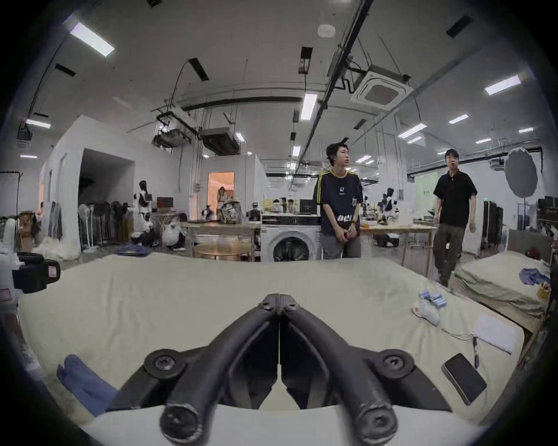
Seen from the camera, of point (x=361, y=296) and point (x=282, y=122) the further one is point (x=282, y=122).
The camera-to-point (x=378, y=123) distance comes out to 4.71 m.
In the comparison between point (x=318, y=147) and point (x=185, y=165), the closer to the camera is point (x=185, y=165).
